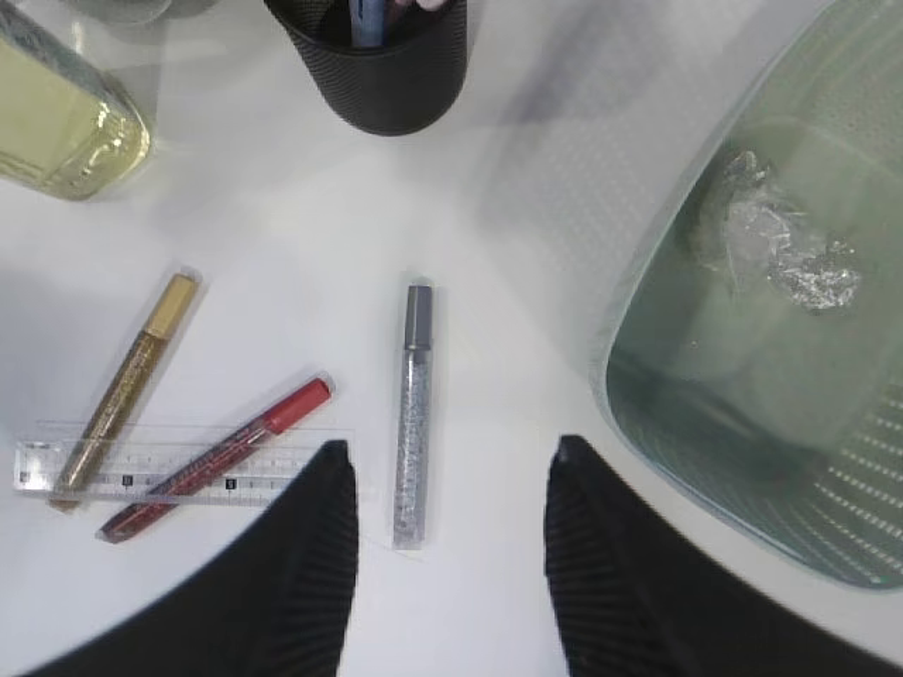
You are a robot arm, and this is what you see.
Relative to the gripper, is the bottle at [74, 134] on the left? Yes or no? Yes
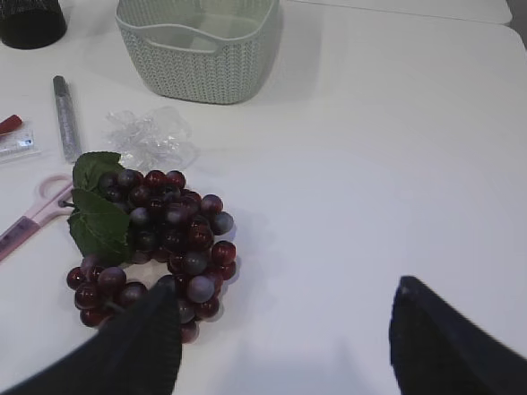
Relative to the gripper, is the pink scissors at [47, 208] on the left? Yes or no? Yes
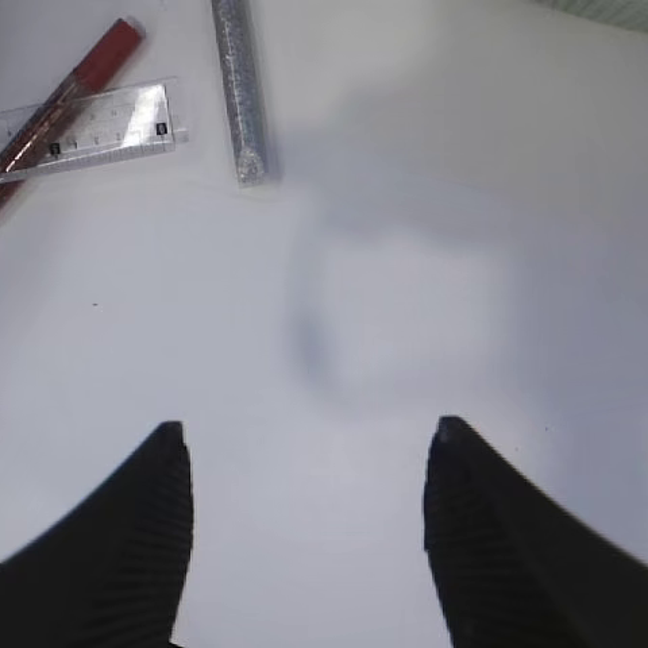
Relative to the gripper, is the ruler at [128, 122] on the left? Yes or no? Yes
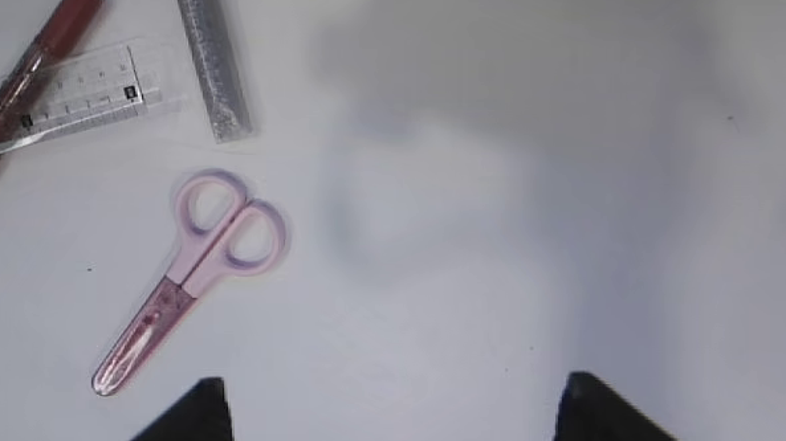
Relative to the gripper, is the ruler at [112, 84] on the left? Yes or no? Yes
